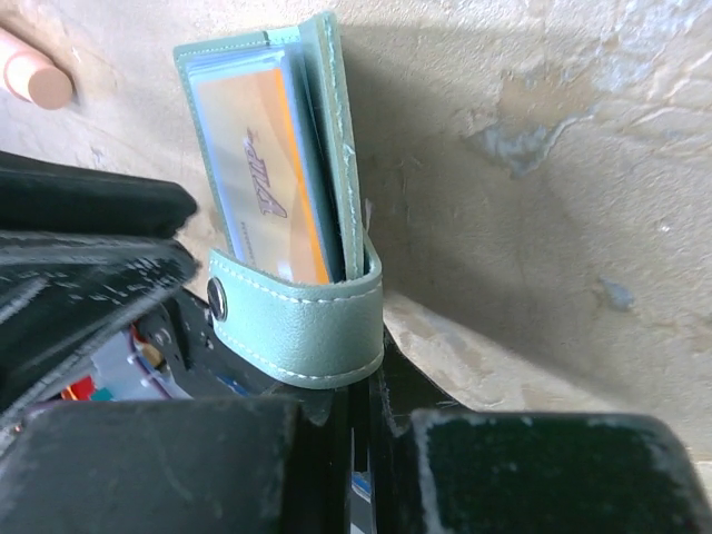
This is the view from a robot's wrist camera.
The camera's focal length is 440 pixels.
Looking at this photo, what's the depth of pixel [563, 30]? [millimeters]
93 mm
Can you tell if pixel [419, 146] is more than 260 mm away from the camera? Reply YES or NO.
NO
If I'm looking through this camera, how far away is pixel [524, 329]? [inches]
5.3 in
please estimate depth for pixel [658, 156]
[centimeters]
9.2 cm
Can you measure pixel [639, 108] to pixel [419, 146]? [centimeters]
5.7 cm
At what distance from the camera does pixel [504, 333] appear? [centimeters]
14.1 cm
